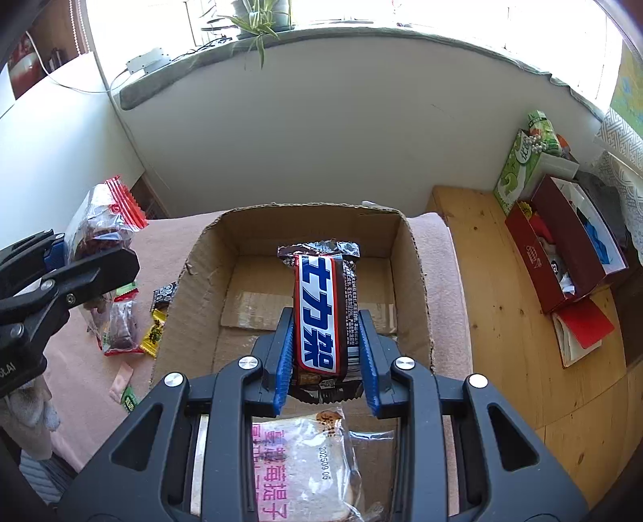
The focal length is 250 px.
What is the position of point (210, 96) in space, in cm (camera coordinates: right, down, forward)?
(-28.2, -39.2, 48.0)

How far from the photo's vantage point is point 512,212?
524mm

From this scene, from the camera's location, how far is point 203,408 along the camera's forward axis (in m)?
0.062

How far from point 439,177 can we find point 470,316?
0.412 m

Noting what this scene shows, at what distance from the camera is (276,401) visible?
0.218 ft

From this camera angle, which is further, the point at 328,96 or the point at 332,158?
the point at 332,158

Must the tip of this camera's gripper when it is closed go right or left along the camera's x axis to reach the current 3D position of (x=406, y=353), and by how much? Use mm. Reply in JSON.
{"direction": "right", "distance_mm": 58}

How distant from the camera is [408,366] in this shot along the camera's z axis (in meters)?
0.076

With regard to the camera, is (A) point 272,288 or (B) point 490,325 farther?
(B) point 490,325

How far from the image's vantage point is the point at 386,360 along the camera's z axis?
81 millimetres

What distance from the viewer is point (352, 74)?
439 millimetres

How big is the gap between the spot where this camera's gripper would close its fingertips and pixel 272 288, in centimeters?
10.6

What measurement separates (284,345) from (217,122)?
0.646m

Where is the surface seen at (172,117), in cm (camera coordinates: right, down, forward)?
(-42.0, -37.8, 51.7)

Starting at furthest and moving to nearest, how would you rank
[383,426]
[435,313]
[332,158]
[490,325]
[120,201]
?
[332,158]
[490,325]
[435,313]
[383,426]
[120,201]

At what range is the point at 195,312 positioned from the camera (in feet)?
0.579

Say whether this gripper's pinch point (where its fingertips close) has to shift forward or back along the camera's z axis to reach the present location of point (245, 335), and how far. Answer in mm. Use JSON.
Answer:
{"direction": "forward", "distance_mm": 69}

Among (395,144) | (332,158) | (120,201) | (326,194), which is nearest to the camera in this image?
(120,201)

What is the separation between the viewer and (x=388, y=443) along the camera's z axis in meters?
0.135

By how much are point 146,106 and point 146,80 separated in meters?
0.083

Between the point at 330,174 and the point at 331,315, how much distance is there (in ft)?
2.055

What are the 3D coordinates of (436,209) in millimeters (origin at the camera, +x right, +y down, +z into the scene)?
(328, -125, 659)

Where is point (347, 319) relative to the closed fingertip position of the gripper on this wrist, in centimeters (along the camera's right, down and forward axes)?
(0.9, -0.8, -2.6)

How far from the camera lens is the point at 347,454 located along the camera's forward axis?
0.343 feet

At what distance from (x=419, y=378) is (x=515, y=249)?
659 mm

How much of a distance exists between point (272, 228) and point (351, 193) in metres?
0.550
